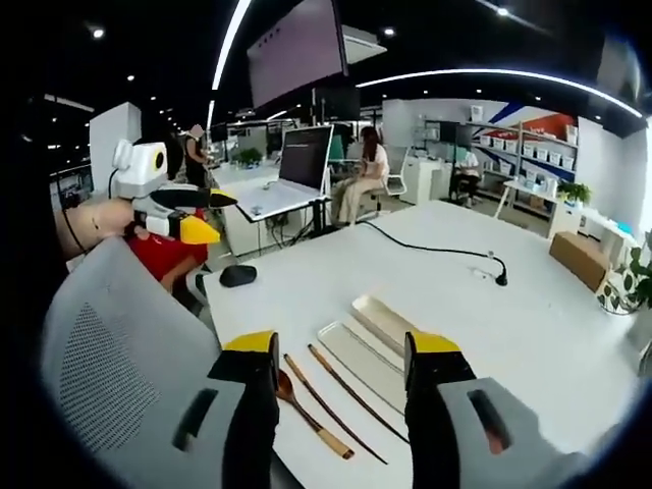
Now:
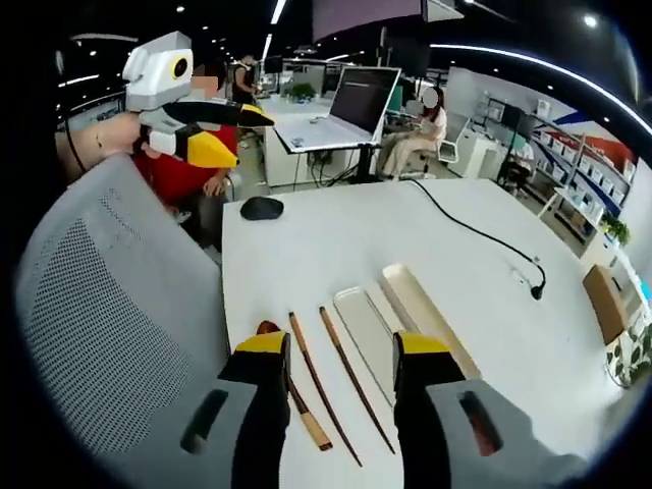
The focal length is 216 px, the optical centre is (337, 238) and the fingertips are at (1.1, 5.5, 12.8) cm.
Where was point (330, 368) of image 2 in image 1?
[332, 391]
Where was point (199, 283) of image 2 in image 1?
[198, 349]
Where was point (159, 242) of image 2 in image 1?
[160, 313]
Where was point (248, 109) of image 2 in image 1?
[215, 193]
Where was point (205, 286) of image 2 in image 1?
[203, 350]
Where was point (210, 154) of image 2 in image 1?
[199, 233]
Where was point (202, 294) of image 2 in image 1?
[204, 355]
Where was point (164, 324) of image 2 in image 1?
[169, 389]
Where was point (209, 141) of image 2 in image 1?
[196, 222]
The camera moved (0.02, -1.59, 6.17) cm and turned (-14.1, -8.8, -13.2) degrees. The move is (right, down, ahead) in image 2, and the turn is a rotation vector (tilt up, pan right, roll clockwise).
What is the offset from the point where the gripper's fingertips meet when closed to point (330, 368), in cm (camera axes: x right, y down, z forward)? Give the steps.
Match in image 1: (332, 391)
Lens distortion: too large to triangulate
Depth by eye ≈ 23.7 cm
Right of the camera ≈ -0.8 cm
Down from the camera ≈ 16.4 cm
Offset = (right, down, depth) - fingertips = (-0.8, 16.4, 23.7) - (1.1, 5.5, 12.8) = (-1.9, 10.9, 10.9) cm
Is that point where the fingertips would close? no
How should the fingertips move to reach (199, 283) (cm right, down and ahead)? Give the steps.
Match in image 1: (198, 349)
Lens distortion: too large to triangulate
Depth by eye ≈ 26.8 cm
Right of the camera ≈ -20.5 cm
Down from the camera ≈ 6.7 cm
Offset = (right, down, depth) - fingertips = (-20.5, 6.7, 26.8) - (1.1, 5.5, 12.8) = (-21.6, 1.2, 14.0) cm
Is that point where the fingertips would close? no
